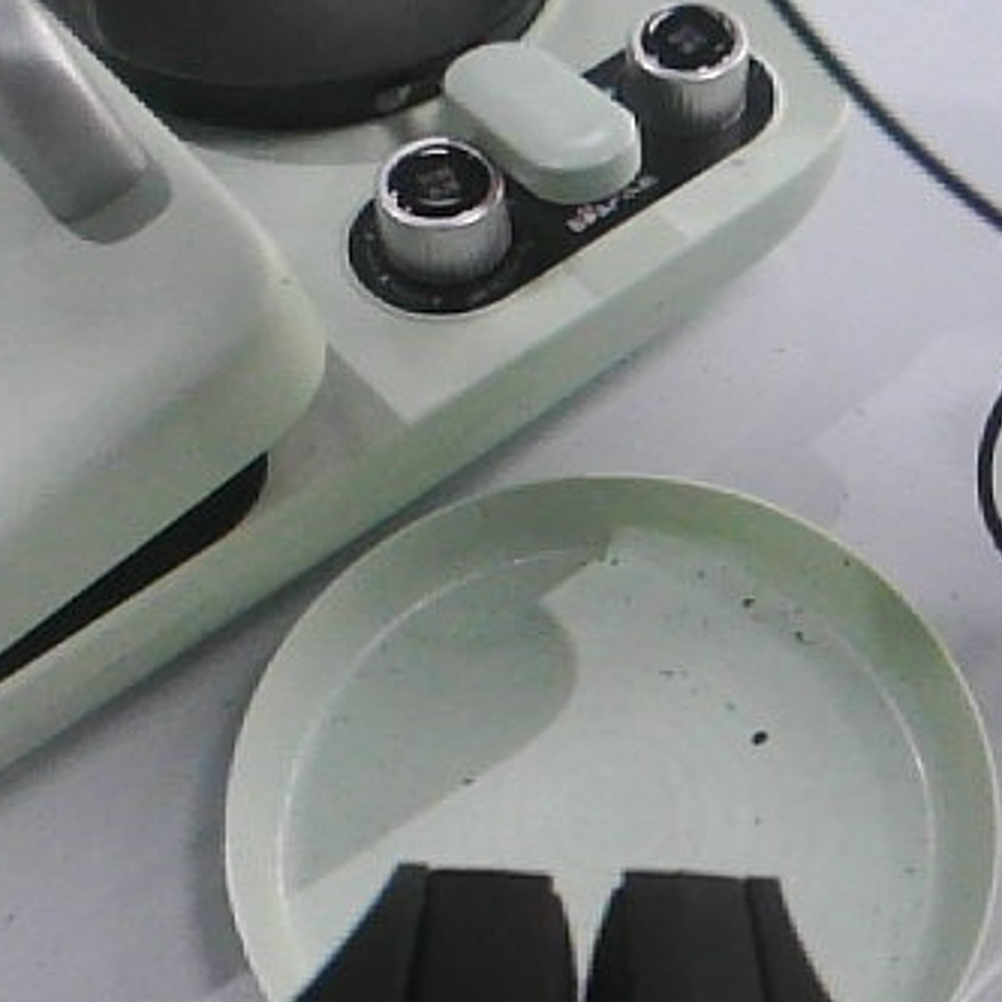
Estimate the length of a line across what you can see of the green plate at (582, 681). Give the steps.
Physical size ≈ 18.5 cm
Edges: (249, 716), (993, 800)
Apparent size = √((993 − 249)² + (800 − 716)²) = 749 px
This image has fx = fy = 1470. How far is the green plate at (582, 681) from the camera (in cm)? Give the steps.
Distance from the camera = focal length × physical size ÷ apparent size = 1470 × 18.5 ÷ 749 = 36.3 cm
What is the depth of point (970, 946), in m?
0.341
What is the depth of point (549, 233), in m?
0.387
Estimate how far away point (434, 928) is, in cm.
10.4
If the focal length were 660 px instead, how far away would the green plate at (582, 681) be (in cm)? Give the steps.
Distance from the camera = focal length × physical size ÷ apparent size = 660 × 18.5 ÷ 749 = 16.3 cm
